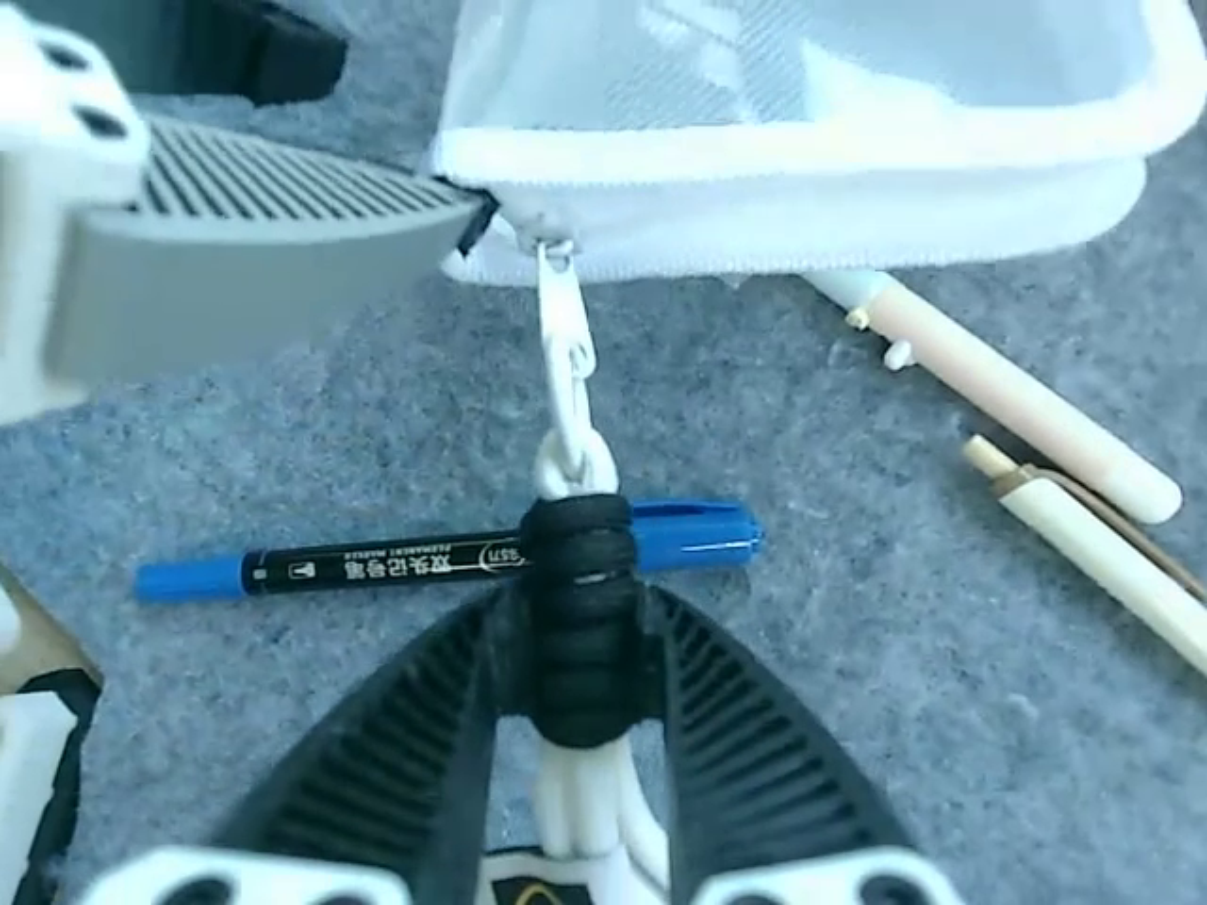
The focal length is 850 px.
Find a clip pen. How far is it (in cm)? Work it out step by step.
Pixel: (1128, 566)
Edge pixels: (1079, 567), (1121, 517)
Apparent span = √((1121 - 1079)² + (567 - 517)²) = 65 px
Physical span ≈ 1.4 cm
Depth = focal length · physical span / apparent span = 850 · 1.4 / 65 = 18.3 cm
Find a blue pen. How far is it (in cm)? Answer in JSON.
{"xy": [681, 532], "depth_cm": 18.2}
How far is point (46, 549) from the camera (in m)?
0.194
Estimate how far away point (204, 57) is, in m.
0.147
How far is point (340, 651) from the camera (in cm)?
18.8
